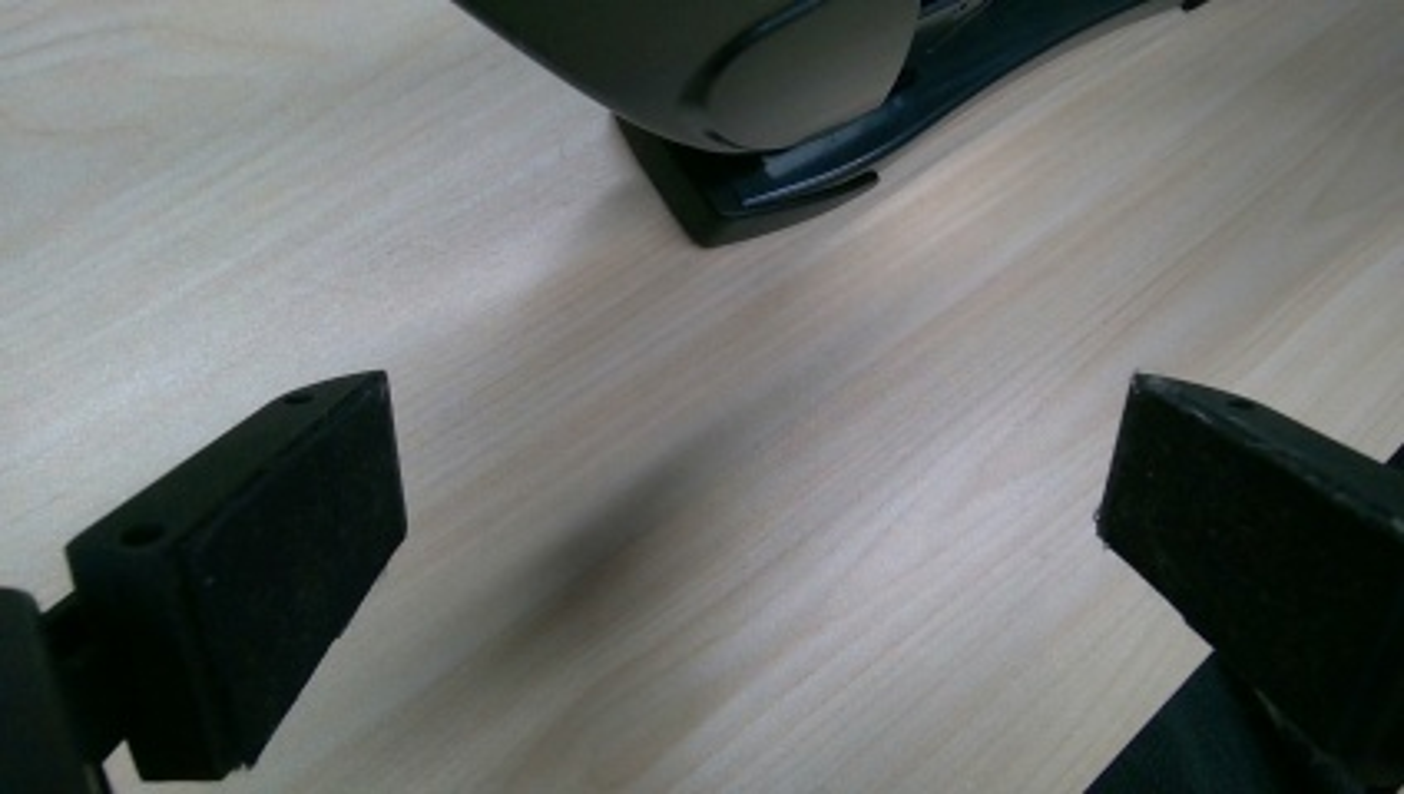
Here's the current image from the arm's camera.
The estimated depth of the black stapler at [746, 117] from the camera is 109 millimetres.
